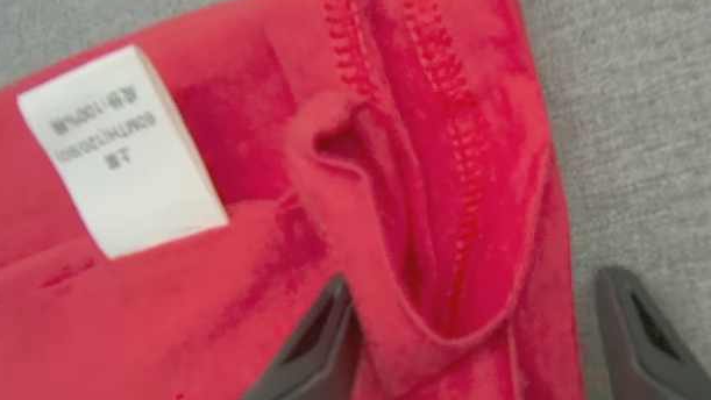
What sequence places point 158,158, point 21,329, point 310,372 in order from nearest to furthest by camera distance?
point 310,372 → point 158,158 → point 21,329

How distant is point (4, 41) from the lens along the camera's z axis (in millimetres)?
190

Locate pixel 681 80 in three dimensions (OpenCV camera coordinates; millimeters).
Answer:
(53, -20, 88)

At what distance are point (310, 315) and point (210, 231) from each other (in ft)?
0.110

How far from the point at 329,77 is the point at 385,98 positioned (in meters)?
0.011

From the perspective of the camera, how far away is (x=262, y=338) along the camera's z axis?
0.113m

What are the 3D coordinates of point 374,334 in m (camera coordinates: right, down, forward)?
(0.003, 0.022, 0.092)

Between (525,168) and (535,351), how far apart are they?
0.030 meters

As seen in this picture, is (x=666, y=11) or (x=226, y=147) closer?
(x=666, y=11)

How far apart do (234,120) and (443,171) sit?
1.73 inches

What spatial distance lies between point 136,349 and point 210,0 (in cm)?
8.2

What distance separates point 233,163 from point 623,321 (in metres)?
0.079

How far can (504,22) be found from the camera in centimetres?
9.4

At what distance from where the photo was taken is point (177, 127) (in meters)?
0.110

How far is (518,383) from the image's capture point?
85mm

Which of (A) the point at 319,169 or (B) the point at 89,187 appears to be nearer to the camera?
(A) the point at 319,169

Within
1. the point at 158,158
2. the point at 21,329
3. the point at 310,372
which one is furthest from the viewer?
the point at 21,329

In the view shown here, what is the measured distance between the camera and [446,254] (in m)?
0.098

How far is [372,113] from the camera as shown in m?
0.098

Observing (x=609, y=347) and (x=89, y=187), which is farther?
(x=89, y=187)

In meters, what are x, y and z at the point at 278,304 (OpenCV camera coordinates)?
(-0.014, 0.020, 0.113)

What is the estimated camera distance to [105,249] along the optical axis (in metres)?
0.124

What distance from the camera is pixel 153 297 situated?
0.126m
